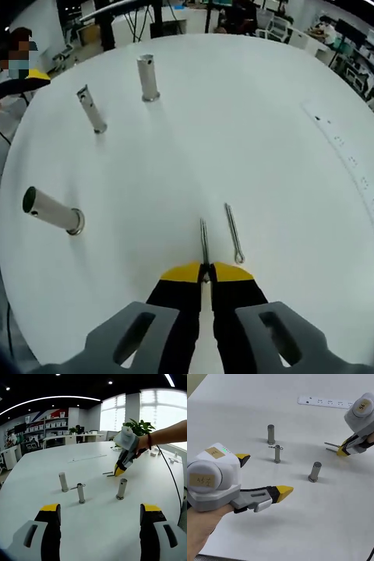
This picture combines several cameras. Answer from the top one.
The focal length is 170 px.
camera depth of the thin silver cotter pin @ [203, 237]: 0.130 m
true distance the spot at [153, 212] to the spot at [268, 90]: 0.263 m
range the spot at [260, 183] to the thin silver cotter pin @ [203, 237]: 0.076 m
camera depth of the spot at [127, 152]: 0.165 m
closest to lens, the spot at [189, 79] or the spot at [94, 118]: the spot at [94, 118]
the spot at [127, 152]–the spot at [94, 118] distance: 0.062 m
